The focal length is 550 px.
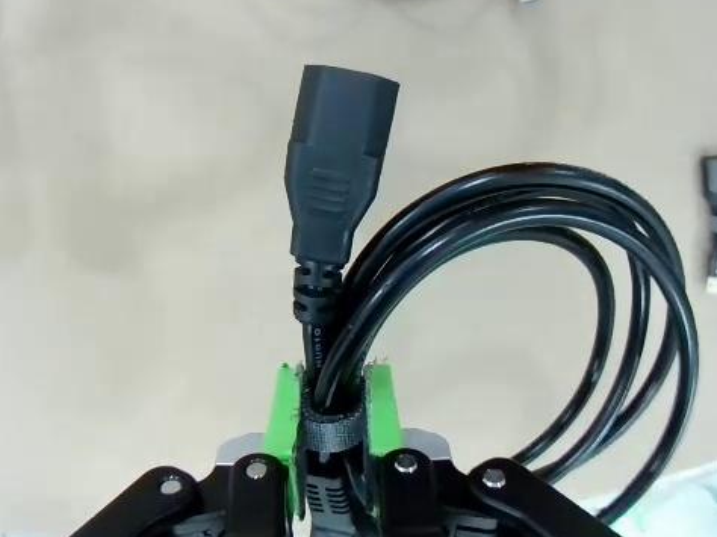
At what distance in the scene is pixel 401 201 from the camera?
315 mm

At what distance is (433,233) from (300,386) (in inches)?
2.07

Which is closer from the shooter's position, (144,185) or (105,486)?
(144,185)

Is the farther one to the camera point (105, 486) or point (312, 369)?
point (105, 486)

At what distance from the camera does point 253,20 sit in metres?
0.276

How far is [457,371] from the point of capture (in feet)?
1.157

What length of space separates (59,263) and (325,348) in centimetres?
25.0

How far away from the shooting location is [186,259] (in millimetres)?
316

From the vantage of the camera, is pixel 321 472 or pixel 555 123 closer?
pixel 321 472

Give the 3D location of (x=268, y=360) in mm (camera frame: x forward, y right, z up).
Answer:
(340, -56, -58)

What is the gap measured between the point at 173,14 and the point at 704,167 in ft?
1.153

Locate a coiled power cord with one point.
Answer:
(604, 282)

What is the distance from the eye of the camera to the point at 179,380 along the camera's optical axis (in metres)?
0.340

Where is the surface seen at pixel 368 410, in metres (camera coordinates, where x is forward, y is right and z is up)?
(0.133, 0.003, -0.035)

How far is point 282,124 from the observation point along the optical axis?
0.972 ft

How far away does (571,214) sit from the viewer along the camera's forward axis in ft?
0.420

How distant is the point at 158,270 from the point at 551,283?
0.806ft

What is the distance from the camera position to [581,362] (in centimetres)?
35.8
